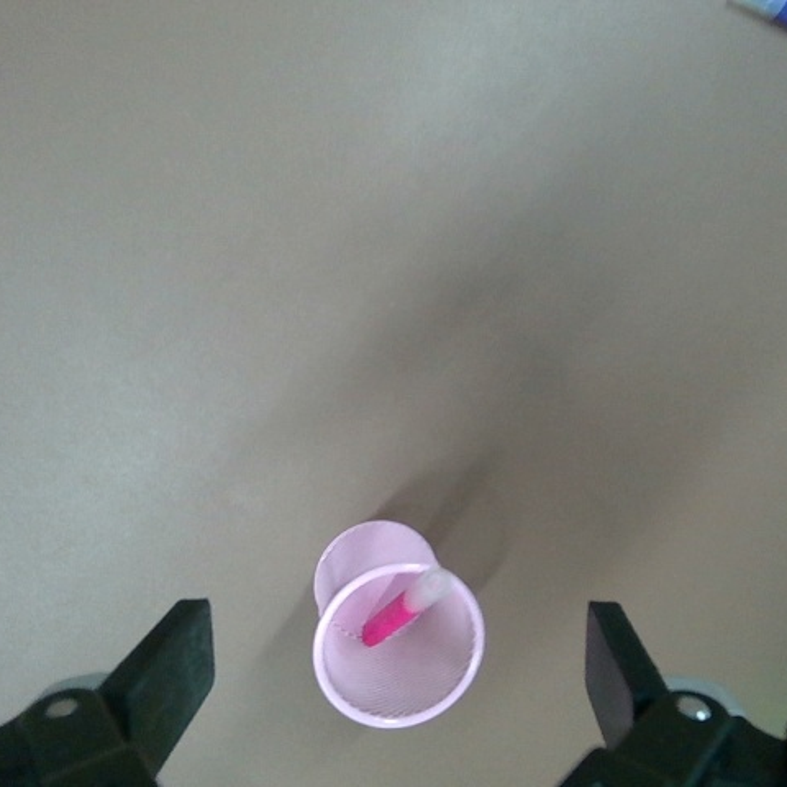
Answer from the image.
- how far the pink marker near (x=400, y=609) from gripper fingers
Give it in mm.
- 197 millimeters
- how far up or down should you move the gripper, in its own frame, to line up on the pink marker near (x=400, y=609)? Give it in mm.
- down: 70 millimeters
